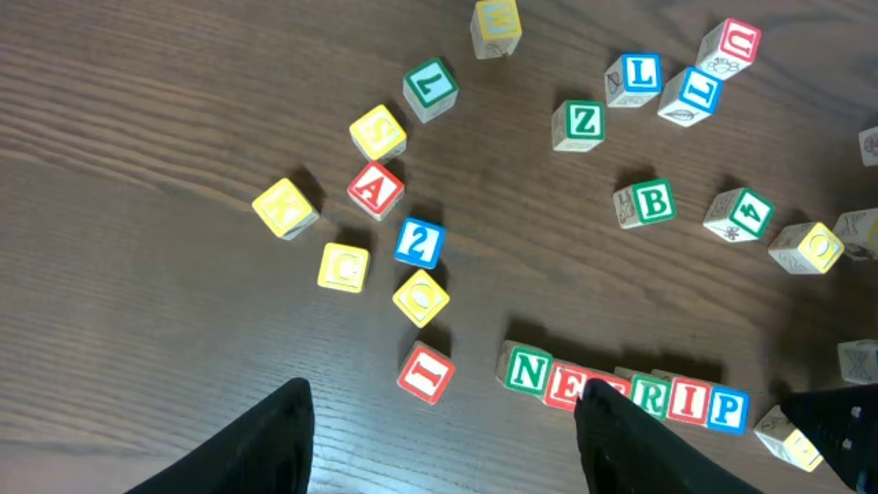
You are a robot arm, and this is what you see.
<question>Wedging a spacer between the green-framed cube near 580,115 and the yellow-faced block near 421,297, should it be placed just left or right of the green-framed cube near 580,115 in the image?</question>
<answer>Left.</answer>
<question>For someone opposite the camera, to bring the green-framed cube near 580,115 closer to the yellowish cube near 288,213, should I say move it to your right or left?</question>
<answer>Right.</answer>
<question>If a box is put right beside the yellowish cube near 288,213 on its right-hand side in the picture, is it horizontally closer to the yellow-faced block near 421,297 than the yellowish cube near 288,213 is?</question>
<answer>Yes.</answer>
